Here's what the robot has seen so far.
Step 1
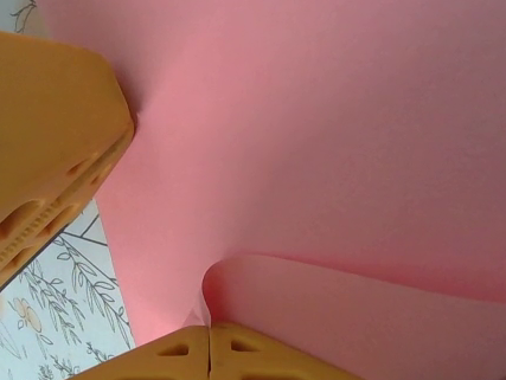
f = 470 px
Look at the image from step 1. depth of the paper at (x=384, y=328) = 69 mm
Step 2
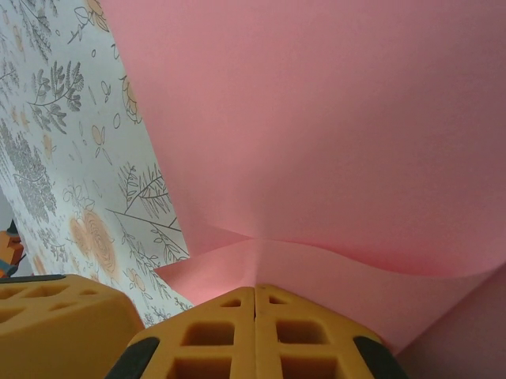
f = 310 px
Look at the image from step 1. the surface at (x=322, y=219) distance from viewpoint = 70 mm
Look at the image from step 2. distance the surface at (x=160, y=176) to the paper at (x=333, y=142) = 74 mm
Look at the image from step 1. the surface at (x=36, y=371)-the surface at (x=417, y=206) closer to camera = The surface at (x=417, y=206)
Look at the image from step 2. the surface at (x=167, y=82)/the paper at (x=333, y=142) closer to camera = The paper at (x=333, y=142)
